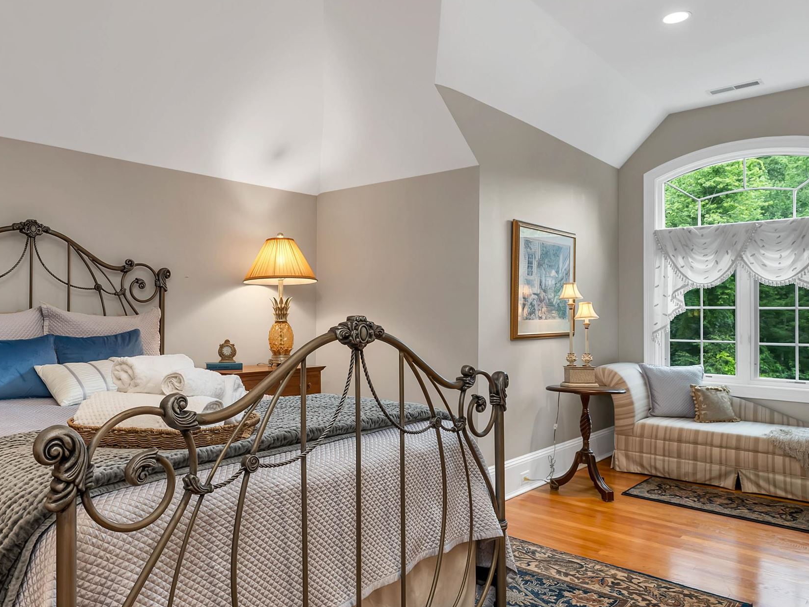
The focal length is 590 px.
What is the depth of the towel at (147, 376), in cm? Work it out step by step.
Edge pixels: (111, 370), (194, 366)
Physical size ≈ 30.8 cm
Apparent size = √((194 − 111)² + (370 − 366)²) = 83 px
Distance from the camera = focal length × physical size ÷ apparent size = 590 × 30.8 ÷ 83 = 218.9 cm
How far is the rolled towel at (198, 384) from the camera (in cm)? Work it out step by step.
Edge pixels: (164, 377), (245, 393)
Physical size ≈ 30.0 cm
Apparent size = √((245 − 164)² + (393 − 377)²) = 83 px
Distance from the camera = focal length × physical size ÷ apparent size = 590 × 30.0 ÷ 83 = 213.3 cm
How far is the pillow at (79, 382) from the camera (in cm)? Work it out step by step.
Edge pixels: (34, 369), (112, 363)
Physical size ≈ 34.6 cm
Apparent size = √((112 − 34)² + (369 − 363)²) = 78 px
Distance from the camera = focal length × physical size ÷ apparent size = 590 × 34.6 ÷ 78 = 261.7 cm
